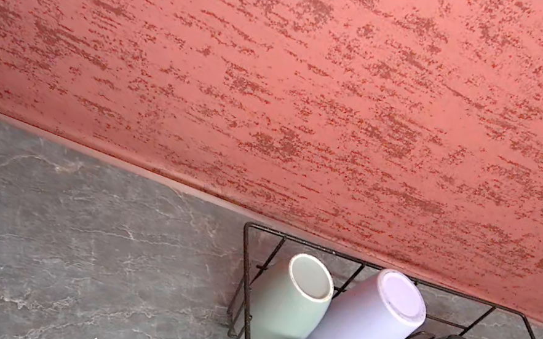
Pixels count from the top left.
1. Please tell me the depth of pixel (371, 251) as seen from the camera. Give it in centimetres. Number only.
70.6
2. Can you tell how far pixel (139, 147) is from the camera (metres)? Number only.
0.555
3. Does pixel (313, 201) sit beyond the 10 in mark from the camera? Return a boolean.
true
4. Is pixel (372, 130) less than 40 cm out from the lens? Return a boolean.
false
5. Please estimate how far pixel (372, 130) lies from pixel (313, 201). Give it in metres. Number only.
0.142
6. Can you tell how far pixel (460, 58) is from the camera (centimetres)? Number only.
47.2
